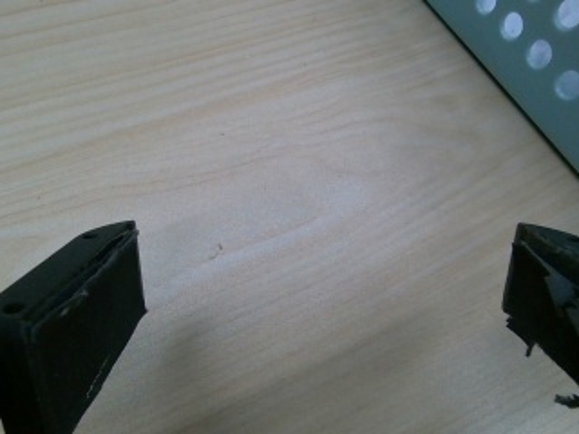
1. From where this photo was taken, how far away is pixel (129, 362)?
about 11.2 centimetres
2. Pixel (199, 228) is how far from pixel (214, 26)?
about 9.6 centimetres
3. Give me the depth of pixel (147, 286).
about 12.1 centimetres
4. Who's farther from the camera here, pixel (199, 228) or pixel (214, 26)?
pixel (214, 26)
